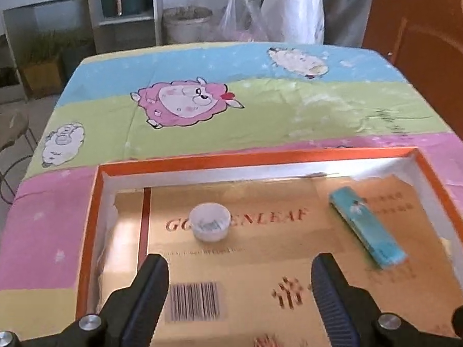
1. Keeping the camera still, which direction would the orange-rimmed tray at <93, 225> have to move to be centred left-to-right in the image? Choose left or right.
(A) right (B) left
A
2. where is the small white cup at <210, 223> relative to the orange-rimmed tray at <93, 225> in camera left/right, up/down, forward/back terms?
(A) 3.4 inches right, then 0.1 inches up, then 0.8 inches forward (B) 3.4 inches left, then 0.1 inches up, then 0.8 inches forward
A
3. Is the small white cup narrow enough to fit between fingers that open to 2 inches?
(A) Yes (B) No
A
